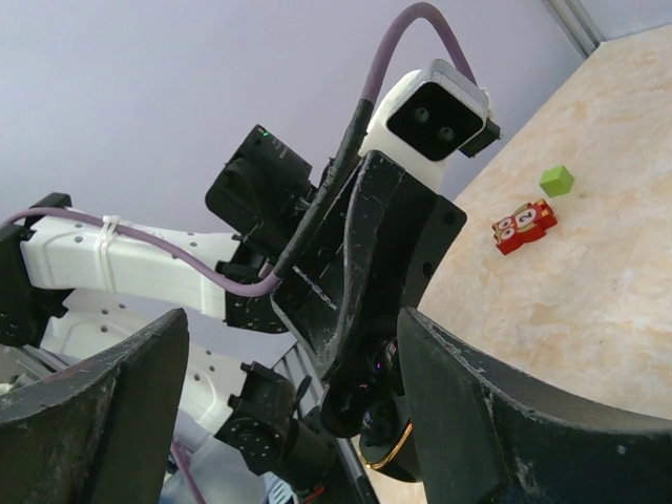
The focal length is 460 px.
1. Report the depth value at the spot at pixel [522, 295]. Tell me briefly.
The depth of the spot at pixel [522, 295] is 49.9 cm.
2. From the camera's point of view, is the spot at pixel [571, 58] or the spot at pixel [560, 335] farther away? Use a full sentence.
Of the spot at pixel [560, 335] and the spot at pixel [571, 58], the more remote from the camera is the spot at pixel [571, 58].
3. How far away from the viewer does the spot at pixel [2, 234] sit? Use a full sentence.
From the viewpoint of this photo, the spot at pixel [2, 234] is 35.1 cm away.
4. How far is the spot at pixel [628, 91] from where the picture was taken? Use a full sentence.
Looking through the camera, the spot at pixel [628, 91] is about 62.5 cm away.
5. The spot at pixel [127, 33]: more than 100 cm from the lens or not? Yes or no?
No.
